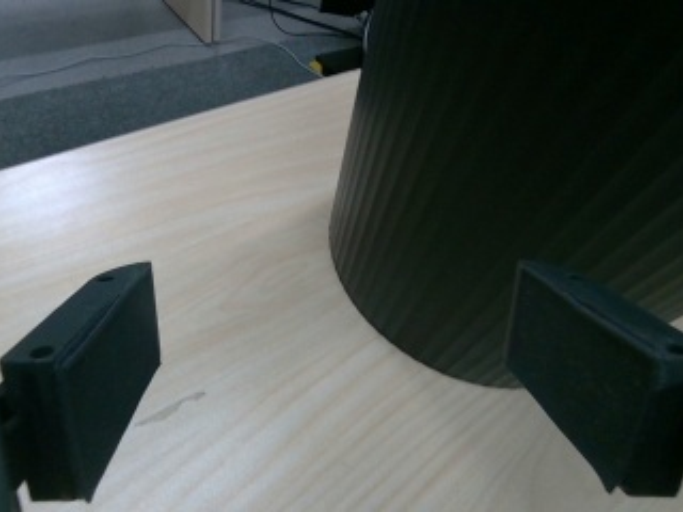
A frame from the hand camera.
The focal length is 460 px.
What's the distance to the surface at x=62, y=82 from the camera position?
~132.4 cm
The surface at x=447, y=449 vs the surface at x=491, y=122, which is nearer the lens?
the surface at x=491, y=122
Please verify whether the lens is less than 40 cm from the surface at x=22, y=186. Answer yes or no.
yes
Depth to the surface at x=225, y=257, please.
~28.6 cm
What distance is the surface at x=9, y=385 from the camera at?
~5.6 cm
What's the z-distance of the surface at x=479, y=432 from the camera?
~25.4 cm
